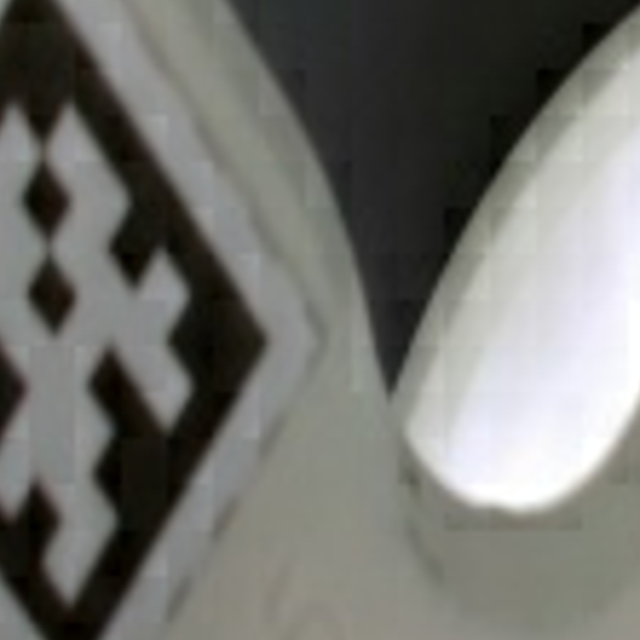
I'd like to know which is nearer the camera: pixel 608,123 or pixel 187,302. Return JSON. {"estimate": "pixel 187,302"}
Please estimate how far pixel 314,429 lies from pixel 302,550. Measure in centimeters. Return JSON. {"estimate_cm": 0.5}
What depth does the camera see pixel 314,429 at? Measure in centimeters. Return JSON. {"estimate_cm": 6.5}
How far into the scene is pixel 325,291, counting from the camera? Measure in centimeters. Return JSON. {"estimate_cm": 6.3}
the depth at pixel 279,567? Measure in centimeters. Return JSON. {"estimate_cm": 6.7}
Tell me the distance from the viewpoint to pixel 198,343. Measure in centimeters. Return JSON. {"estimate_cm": 6.3}
Distance of pixel 198,343 relative to pixel 187,302? Measure in centimeters. Return JSON. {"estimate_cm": 0.2}
How far from the camera would you say pixel 302,550 is? Measure in centimeters. Return JSON. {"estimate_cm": 6.7}
